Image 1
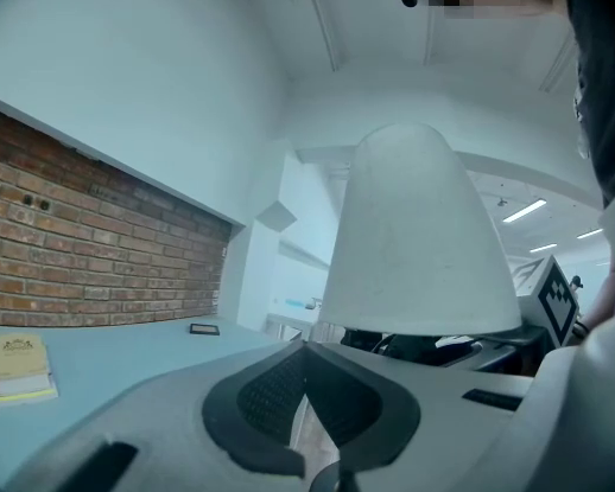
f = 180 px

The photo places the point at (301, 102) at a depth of 149 cm.
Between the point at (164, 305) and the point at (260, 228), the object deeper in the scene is the point at (260, 228).
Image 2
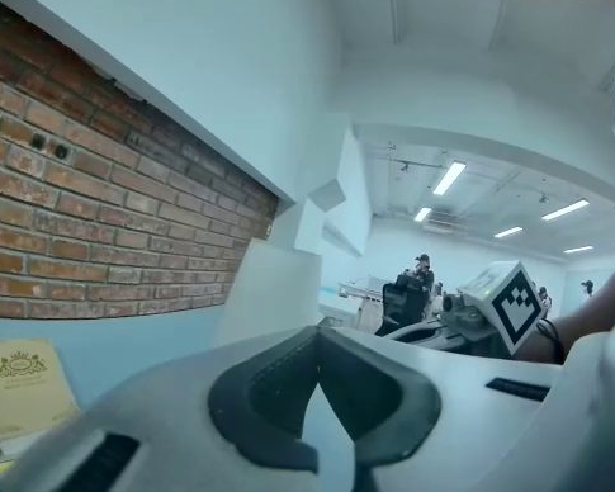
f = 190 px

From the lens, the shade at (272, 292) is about 26 cm away.
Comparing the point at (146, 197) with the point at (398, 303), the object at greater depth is the point at (398, 303).
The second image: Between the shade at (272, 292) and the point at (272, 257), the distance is 5 cm.
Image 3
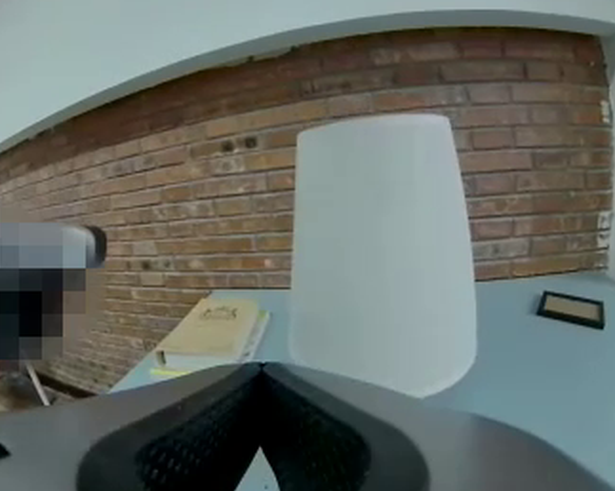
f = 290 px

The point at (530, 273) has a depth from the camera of 74 cm.
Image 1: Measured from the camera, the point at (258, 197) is 124 cm away.
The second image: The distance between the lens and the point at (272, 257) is 26 cm.
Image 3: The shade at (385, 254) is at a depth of 17 cm.
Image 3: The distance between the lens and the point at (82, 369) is 121 cm.
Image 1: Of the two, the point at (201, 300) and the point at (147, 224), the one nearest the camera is the point at (147, 224).
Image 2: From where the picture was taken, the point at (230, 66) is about 48 cm away.
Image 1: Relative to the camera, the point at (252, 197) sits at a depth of 125 cm.
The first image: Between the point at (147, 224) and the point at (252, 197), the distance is 72 cm.
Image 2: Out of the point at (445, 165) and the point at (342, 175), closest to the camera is the point at (342, 175).
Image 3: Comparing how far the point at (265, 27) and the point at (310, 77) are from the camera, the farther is the point at (310, 77).
